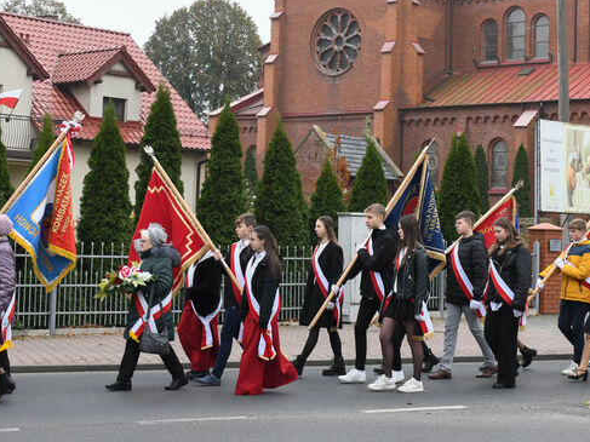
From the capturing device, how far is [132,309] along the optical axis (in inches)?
506

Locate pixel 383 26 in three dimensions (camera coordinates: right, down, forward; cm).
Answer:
(410, -903, 5745)

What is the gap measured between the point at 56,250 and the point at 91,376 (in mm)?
1665

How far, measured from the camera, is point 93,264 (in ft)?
66.4

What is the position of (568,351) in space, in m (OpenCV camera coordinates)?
(3.98, 1.90, 18.19)

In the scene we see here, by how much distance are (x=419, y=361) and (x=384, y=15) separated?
150 ft

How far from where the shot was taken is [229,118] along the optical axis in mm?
22872

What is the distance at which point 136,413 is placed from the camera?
36.0 ft

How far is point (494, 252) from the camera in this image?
44.8ft

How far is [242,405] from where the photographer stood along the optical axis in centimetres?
1177

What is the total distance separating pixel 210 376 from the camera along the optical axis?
13.5m

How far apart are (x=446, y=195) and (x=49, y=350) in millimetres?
13852

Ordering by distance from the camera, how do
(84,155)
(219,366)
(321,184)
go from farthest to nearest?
(84,155) → (321,184) → (219,366)

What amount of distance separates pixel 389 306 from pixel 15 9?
58779mm

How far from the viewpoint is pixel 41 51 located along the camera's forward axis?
3646cm

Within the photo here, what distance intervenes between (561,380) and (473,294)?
1.70 metres

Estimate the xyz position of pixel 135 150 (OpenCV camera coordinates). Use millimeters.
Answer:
(-4323, -1903, 33783)

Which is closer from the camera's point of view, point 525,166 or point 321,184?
point 321,184

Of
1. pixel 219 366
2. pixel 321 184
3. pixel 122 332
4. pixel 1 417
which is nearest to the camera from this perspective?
pixel 1 417

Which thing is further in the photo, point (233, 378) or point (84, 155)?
point (84, 155)

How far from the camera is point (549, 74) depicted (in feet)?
178

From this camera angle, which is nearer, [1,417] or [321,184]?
[1,417]

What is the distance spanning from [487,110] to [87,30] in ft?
70.4
